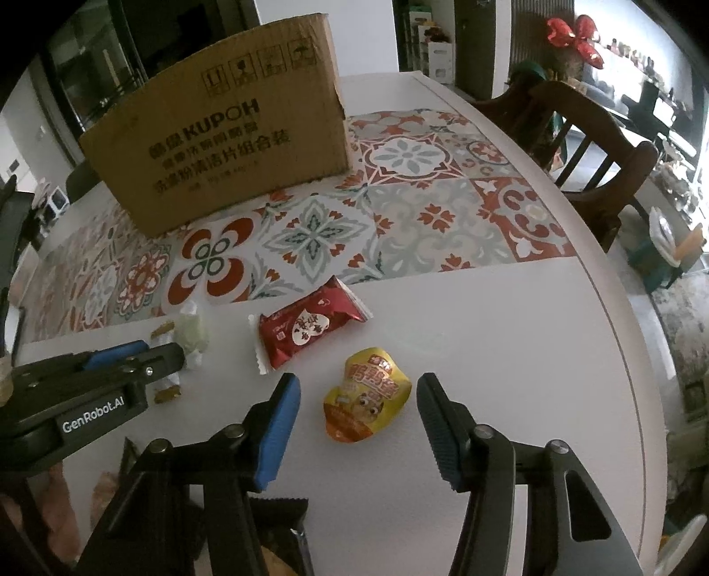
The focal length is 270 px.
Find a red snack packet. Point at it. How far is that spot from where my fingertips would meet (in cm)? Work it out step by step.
Where the fingertips would meet: at (361, 380), depth ≈ 12.9 cm
Red snack packet: at (291, 328), depth ≈ 13.4 cm
Forward = object depth − fingertip depth = 13.4 − 12.9 = 0.5 cm
Right of the fingertips ≈ -3.5 cm
Down from the fingertips ≈ -2.5 cm
Total distance = √(forward² + right² + down²) = √(0.5² + (-3.5)² + (-2.5)²) = 4.3 cm
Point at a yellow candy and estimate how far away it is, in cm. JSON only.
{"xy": [372, 392], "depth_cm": 11.4}
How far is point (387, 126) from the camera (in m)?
0.275
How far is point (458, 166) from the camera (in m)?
0.217
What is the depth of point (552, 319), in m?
0.135
